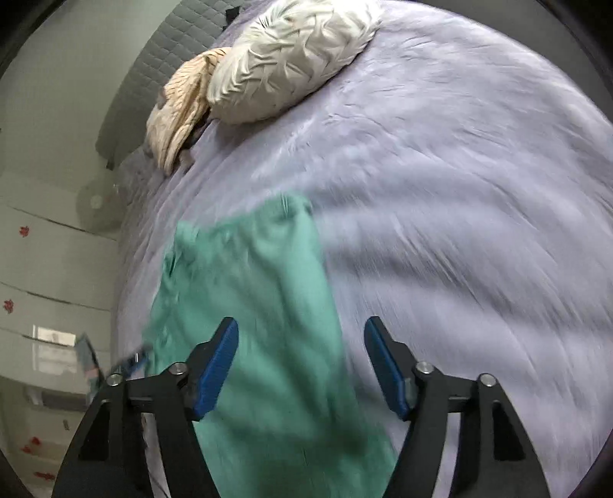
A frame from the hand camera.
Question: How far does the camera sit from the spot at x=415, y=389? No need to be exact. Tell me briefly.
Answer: Looks like 65 millimetres.

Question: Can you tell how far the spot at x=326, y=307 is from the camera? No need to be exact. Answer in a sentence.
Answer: That's 175 millimetres.

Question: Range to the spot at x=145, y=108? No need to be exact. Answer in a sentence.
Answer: The spot at x=145, y=108 sits about 1023 millimetres away.

